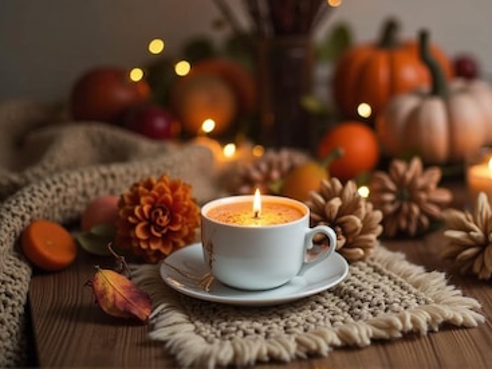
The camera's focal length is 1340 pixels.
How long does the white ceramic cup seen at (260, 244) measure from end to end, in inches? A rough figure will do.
I make the white ceramic cup seen at (260, 244) about 4 inches.

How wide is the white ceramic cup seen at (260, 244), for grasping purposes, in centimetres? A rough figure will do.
7 centimetres wide.

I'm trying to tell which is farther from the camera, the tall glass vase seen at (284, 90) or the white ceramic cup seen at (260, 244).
The tall glass vase is farther.

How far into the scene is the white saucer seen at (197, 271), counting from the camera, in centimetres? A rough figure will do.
It's roughly 113 centimetres from the lens.

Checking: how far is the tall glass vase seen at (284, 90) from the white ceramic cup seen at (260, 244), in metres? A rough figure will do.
It's about 0.43 metres.

